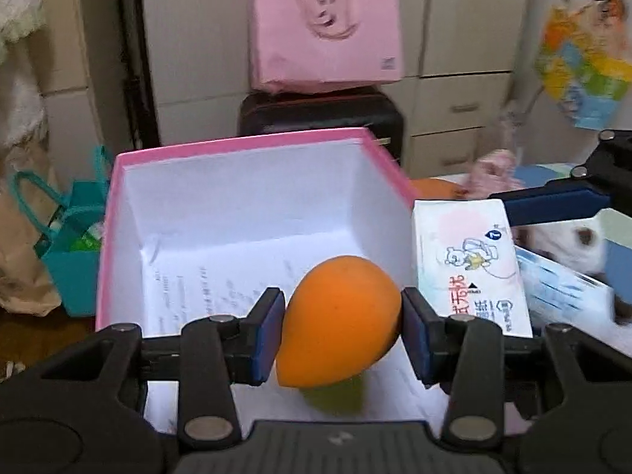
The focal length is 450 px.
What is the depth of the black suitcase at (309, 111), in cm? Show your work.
Real span ≈ 36.7 cm
Edge pixels: (243, 100), (404, 127)
Apparent span = √((404 − 243)² + (127 − 100)²) = 163 px
Distance from the camera = focal length × real span ÷ apparent span = 450 × 36.7 ÷ 163 = 101.3 cm
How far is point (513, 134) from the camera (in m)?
1.30
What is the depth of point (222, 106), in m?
1.05
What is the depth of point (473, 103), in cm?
131.2
